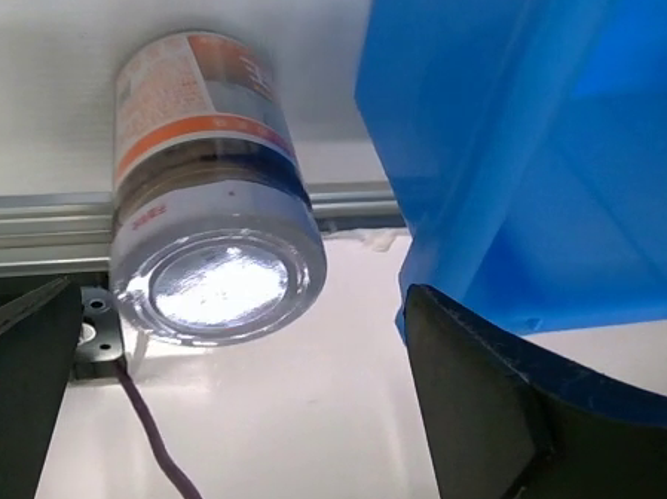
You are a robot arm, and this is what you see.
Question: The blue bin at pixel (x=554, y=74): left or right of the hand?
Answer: right

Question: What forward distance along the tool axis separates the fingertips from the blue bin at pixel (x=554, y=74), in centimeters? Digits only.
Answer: 0.6

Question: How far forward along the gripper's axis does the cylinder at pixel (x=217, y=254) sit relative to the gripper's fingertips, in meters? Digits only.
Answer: 0.009

